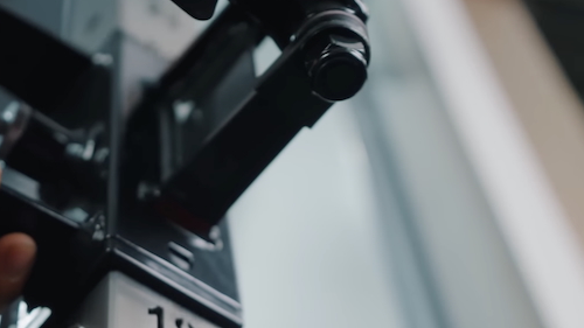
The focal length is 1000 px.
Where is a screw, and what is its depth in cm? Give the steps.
Location: (336, 65)
Edge pixels: (332, 30), (340, 100)
Apparent size = sqrt((340 - 332)^2 + (100 - 30)^2) = 70 px
Actual size: about 2.9 cm
Distance from the camera = focal length * actual size / apparent size = 1000 * 2.9 / 70 = 41.4 cm
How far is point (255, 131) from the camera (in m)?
0.477
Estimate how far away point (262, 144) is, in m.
0.481
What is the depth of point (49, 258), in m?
0.471
